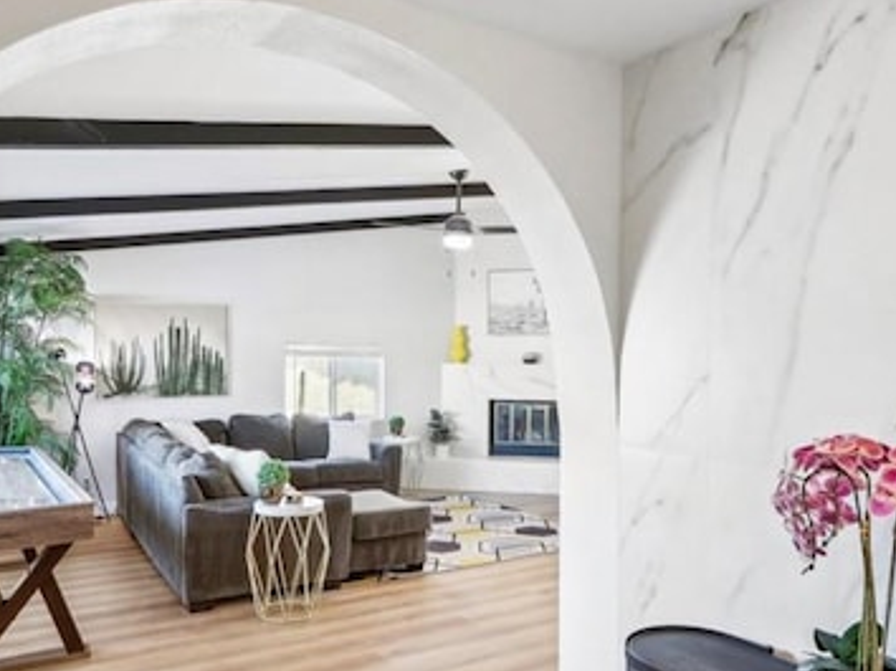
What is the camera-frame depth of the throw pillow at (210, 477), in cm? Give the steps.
Opposite edges: (194, 453), (230, 499)
True size across the view: about 34.9 cm
Apparent size = sqrt((230 - 194)^2 + (499 - 453)^2) = 58 px
Focal length: about 760 px
Depth = focal length * true size / apparent size = 760 * 34.9 / 58 = 457.3 cm
